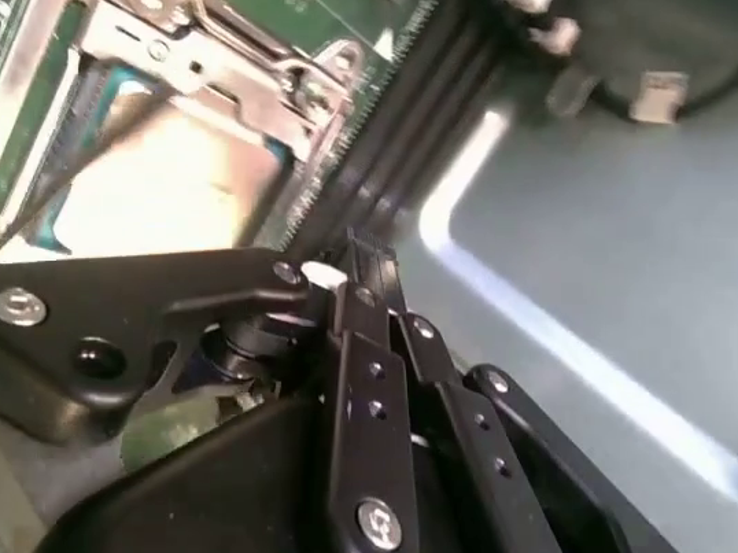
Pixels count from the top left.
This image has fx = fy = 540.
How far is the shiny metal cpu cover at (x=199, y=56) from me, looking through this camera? 11 centimetres.
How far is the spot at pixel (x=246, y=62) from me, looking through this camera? 12 centimetres.
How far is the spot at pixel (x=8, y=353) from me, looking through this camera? 6 centimetres.
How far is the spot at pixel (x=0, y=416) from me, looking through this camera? 6 centimetres.
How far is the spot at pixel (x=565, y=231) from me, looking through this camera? 17 centimetres.
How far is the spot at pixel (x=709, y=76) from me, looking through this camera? 15 centimetres.
